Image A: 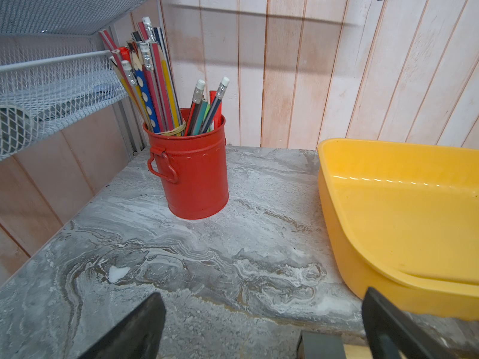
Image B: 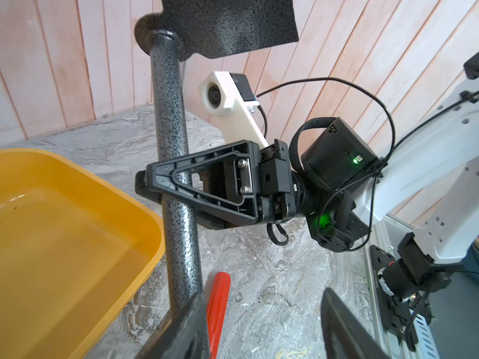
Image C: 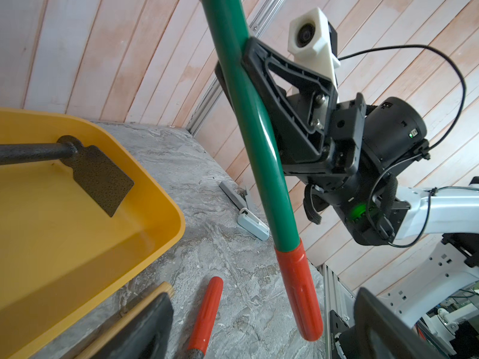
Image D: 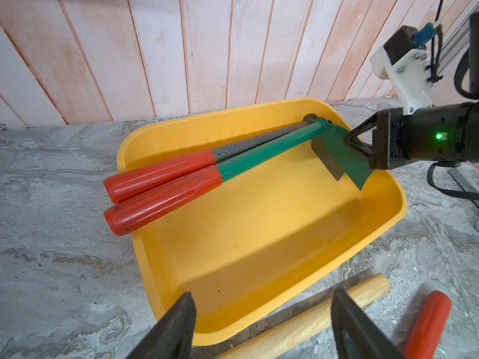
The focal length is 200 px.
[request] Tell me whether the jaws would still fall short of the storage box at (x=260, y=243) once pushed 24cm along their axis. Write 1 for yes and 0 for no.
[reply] 0
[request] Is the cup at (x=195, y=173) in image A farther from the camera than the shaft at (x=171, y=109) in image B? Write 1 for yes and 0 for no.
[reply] 1
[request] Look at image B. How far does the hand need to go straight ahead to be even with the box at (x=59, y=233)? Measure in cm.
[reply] 15.4cm.
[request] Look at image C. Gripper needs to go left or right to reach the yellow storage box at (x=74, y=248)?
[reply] Left.
